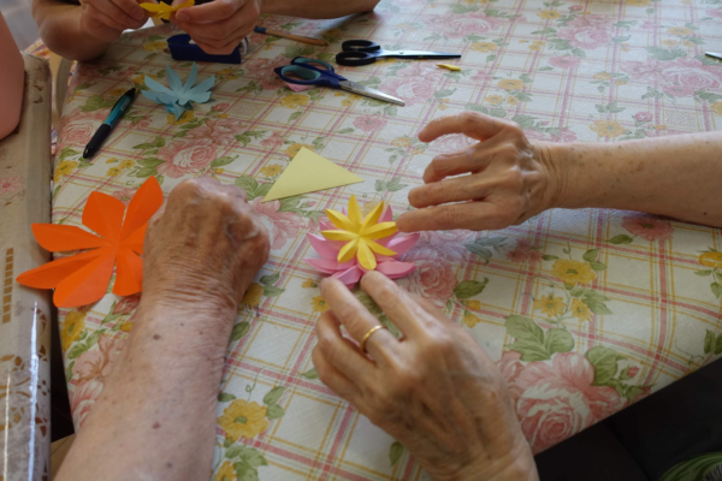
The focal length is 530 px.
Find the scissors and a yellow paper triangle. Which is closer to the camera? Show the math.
Scissors: pixel (327, 78), depth ≈ 68.0 cm
Yellow paper triangle: pixel (309, 176), depth ≈ 55.9 cm
Comparison: 55.9 < 68.0
Answer: yellow paper triangle
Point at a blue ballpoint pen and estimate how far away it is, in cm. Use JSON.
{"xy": [108, 123], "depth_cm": 63.6}
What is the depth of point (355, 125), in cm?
61.9
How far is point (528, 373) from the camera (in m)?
0.40
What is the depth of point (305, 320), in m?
0.45
